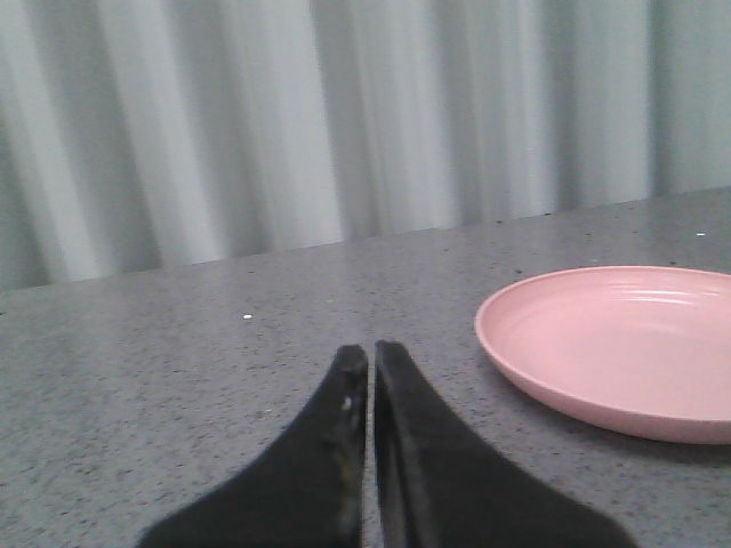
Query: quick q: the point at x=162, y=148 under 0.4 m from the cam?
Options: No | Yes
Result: No
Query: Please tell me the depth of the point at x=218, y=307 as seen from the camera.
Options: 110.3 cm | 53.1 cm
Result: 53.1 cm
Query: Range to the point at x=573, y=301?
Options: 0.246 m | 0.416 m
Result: 0.416 m
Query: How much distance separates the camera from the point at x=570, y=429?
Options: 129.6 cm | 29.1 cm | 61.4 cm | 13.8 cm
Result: 29.1 cm
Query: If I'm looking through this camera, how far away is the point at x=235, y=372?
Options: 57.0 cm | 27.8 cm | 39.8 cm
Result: 39.8 cm
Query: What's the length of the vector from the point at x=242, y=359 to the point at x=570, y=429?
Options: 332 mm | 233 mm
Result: 233 mm
